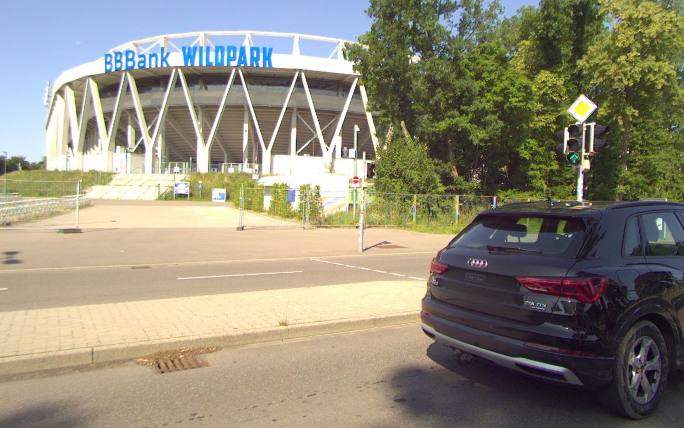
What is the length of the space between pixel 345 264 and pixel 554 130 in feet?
101

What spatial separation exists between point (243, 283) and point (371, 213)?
66.4 feet

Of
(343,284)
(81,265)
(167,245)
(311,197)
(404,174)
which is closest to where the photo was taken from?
(343,284)

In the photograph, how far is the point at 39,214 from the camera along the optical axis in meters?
26.1

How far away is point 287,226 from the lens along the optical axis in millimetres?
23932

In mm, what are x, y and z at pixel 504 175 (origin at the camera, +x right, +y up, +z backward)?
(13797, 3098, -40234)

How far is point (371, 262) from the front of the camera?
42.0 feet

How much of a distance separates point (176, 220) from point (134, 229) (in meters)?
4.84

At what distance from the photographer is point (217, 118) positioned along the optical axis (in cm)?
7576

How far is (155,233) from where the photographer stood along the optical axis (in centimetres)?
1870

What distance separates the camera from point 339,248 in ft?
54.5

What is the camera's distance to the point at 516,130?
35.0 metres

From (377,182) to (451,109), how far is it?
21.7 feet

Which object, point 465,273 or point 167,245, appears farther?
point 167,245

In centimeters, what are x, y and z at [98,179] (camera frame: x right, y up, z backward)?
(-3493, 478, -6727)

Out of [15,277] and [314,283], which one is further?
[15,277]

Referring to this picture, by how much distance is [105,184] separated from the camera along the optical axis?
6515 cm

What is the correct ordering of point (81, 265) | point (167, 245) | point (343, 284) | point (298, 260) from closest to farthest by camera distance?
point (343, 284), point (81, 265), point (298, 260), point (167, 245)

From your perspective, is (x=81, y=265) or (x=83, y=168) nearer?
(x=81, y=265)

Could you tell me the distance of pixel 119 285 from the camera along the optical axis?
8471 millimetres

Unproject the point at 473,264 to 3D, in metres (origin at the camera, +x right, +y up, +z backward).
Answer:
(1.05, -0.39, -3.83)

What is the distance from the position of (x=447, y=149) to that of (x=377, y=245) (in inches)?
675

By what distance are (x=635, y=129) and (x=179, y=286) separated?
47.9 m
